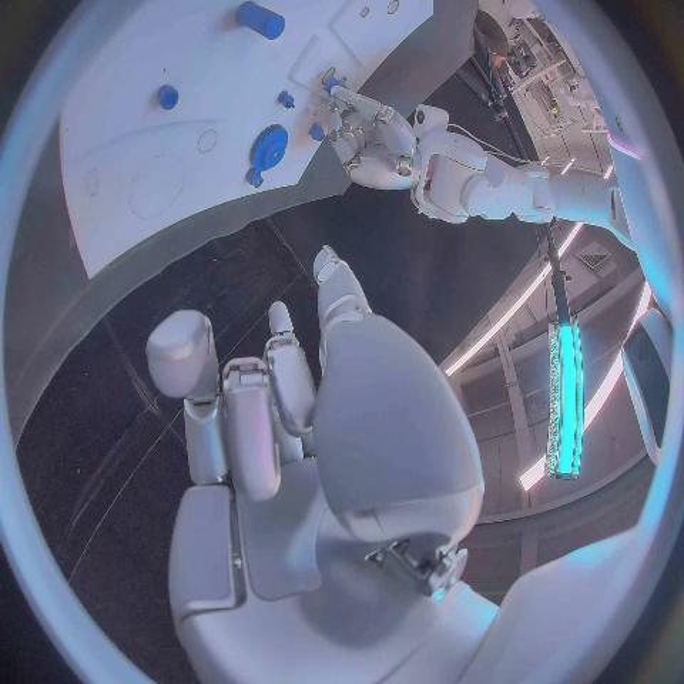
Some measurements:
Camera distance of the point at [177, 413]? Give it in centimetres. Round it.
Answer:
52 cm
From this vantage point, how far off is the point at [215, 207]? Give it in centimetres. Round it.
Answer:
22 cm
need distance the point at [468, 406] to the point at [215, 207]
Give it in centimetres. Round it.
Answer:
320 cm
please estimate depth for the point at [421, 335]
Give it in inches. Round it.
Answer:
45 in
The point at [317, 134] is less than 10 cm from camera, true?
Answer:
No
